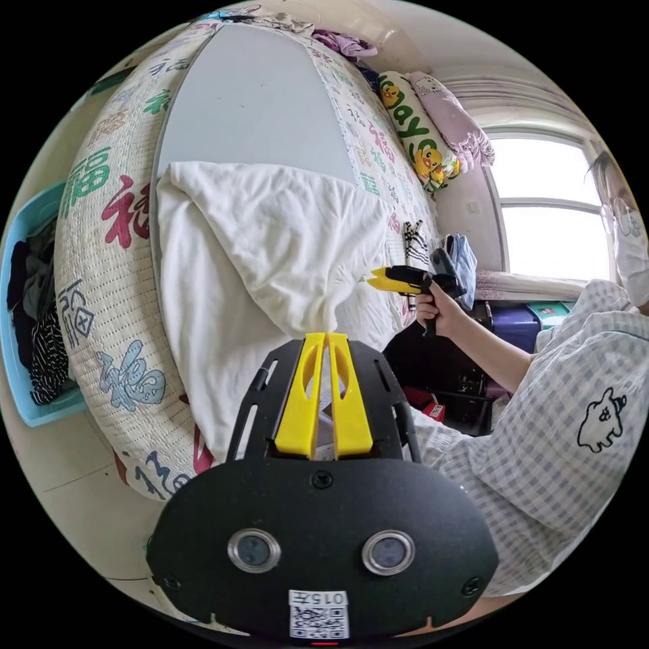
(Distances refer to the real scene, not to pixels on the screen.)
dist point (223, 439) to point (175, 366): 128 mm
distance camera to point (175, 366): 208 mm
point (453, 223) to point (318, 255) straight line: 1905 mm
